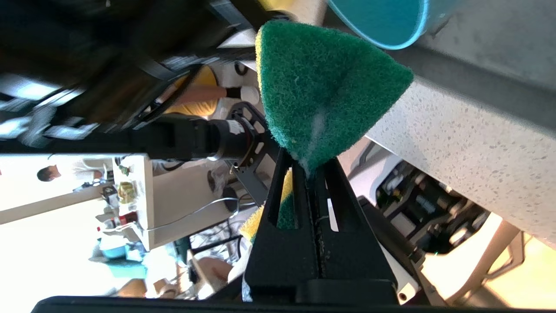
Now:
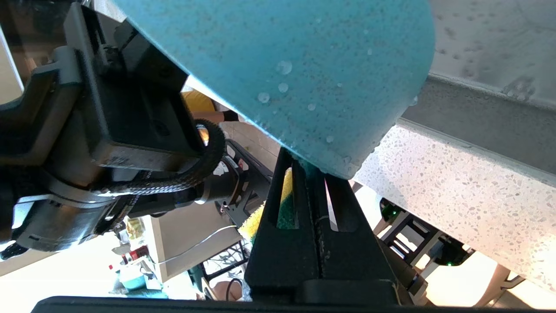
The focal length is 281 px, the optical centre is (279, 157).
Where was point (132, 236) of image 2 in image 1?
[123, 200]
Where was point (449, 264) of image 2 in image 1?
[436, 253]
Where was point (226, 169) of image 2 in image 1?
[242, 130]
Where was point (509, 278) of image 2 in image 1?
[490, 270]
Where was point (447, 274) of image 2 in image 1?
[434, 262]
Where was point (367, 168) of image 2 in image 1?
[393, 132]
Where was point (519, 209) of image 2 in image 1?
[543, 172]
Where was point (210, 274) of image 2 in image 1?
[195, 248]
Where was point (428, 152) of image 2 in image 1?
[459, 116]
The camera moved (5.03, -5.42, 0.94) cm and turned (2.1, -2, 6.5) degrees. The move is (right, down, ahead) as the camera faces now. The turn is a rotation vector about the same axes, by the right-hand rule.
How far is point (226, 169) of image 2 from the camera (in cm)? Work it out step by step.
Match in image 1: (242, 130)
Lens distortion: small
With the camera's turn undone = (242, 130) rotated by (-2.1, 2, -6.5) degrees = (250, 144)
Parallax in y = 144 − 169 = -25 px
Pixels from centre = 144 − 157 = -13 px
Depth = (focal length × move down − pixels from centre × move ahead) ÷ parallax = (281 × (-5.42) − (-13) × 0.94) ÷ (-25) = (-1523.02 − (-12.22)) ÷ (-25) = -1510.8 ÷ (-25) = 60.4 cm
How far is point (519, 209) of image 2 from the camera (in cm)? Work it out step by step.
Match in image 1: (543, 172)
Lens distortion: small
With the camera's turn undone = (543, 172) rotated by (-2.1, 2, -6.5) degrees = (563, 151)
Parallax in y = 151 − 209 = -58 px
Pixels from centre = 151 − 157 = -6 px
Depth = (focal length × move down − pixels from centre × move ahead) ÷ parallax = (281 × (-5.42) − (-6) × 0.94) ÷ (-58) = (-1523.02 − (-5.64)) ÷ (-58) = -1517.38 ÷ (-58) = 26.2 cm
